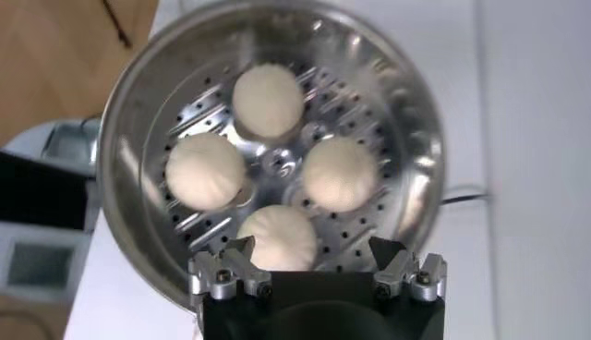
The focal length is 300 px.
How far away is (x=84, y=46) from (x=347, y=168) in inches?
60.84

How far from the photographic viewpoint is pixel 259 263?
0.252m

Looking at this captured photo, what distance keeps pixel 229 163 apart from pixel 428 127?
0.185 m

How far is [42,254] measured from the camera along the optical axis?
2.874ft

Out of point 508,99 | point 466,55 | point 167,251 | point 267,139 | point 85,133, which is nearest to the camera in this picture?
point 167,251

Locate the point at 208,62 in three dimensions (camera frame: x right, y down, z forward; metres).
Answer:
(-0.104, -0.125, 0.345)

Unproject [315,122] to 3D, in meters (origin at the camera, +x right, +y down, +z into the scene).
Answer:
(0.018, -0.055, 0.339)

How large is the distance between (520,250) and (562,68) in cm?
25.0

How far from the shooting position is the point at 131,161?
29.2 cm

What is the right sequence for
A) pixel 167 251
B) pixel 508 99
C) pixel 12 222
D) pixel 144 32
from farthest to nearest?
pixel 144 32
pixel 12 222
pixel 508 99
pixel 167 251

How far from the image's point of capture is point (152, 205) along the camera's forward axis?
0.993ft

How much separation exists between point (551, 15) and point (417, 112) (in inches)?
13.04

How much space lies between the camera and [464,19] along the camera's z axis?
22.84 inches

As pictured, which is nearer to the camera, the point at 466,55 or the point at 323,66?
the point at 323,66

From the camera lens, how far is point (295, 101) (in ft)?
1.013

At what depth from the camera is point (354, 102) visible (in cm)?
34.8

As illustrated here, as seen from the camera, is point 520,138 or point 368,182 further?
point 520,138

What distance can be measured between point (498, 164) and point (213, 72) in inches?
17.88

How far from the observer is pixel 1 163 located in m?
0.682

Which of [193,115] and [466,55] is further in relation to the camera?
[466,55]

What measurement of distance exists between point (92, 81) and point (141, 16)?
0.376 metres

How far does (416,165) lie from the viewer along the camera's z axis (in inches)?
11.78

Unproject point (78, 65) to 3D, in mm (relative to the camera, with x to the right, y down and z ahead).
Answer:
(-958, -462, 1304)
